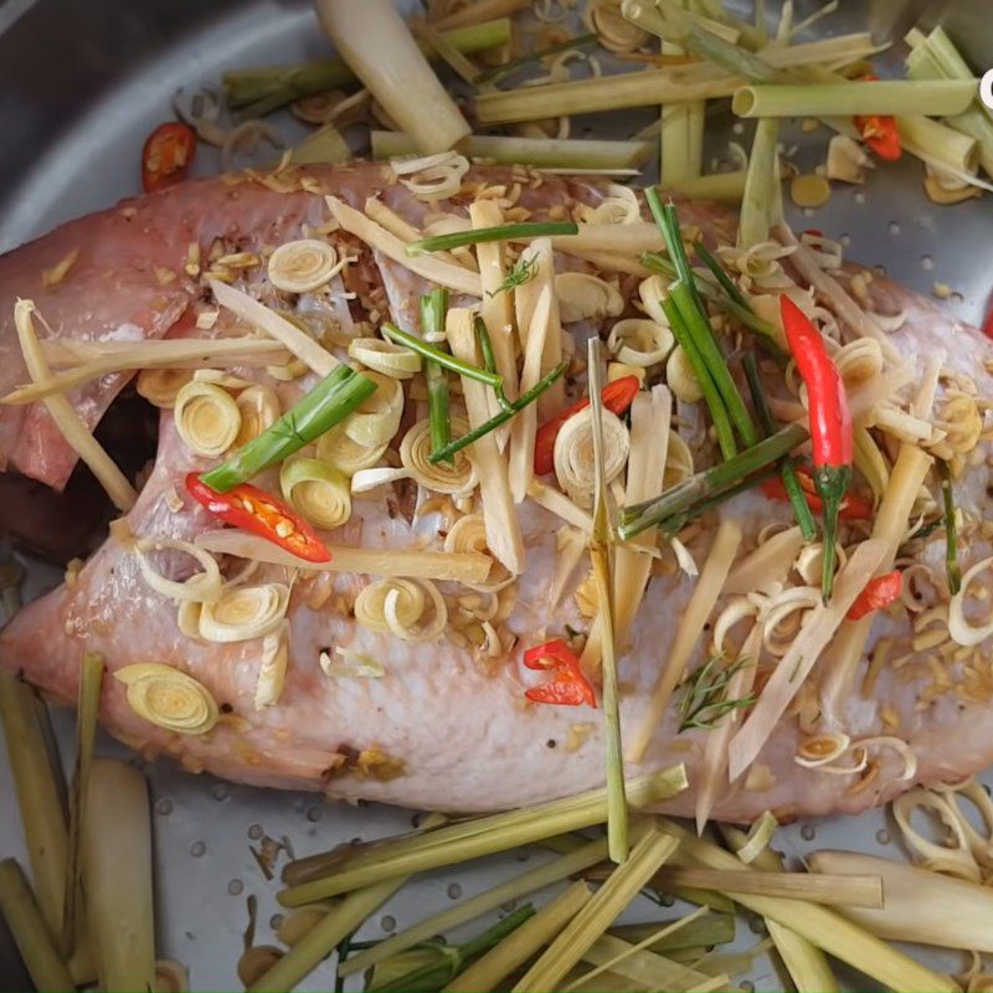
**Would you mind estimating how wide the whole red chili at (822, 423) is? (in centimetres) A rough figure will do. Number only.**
1

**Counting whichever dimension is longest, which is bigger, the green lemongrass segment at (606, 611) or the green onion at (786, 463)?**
green lemongrass segment

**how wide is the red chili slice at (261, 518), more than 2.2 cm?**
Nope

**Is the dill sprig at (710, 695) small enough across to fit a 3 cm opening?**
Yep

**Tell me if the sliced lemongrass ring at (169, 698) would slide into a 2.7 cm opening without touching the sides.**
Yep

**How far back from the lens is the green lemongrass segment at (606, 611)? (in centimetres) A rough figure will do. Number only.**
39

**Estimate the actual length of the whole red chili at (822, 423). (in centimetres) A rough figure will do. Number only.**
7

